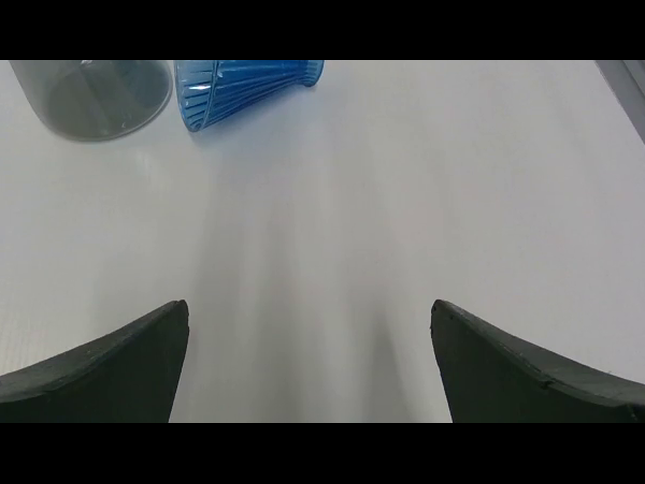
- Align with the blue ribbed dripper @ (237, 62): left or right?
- Left.
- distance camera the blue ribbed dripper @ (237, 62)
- 0.23 metres.
